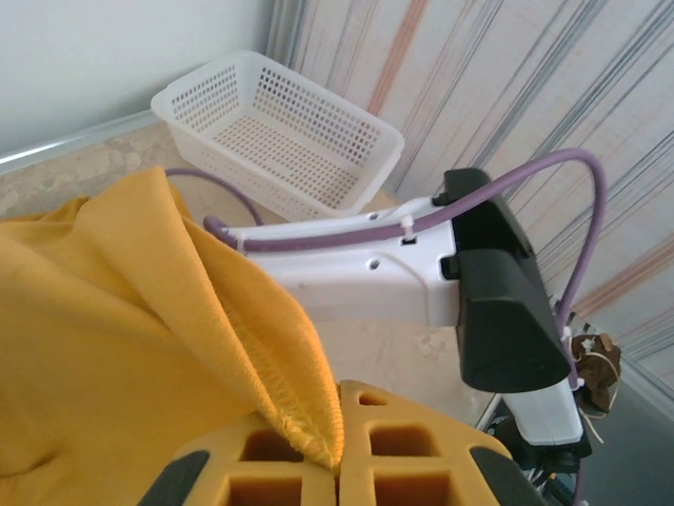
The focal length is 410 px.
Let me know the depth of point (617, 391). Give it in cm. Answer: 65.2
Estimate how far from the lens point (614, 464) is. Give it in cm. Answer: 57.5
How far away does point (432, 19) sit from the point where this was shot? Give it in cm. Answer: 64.9
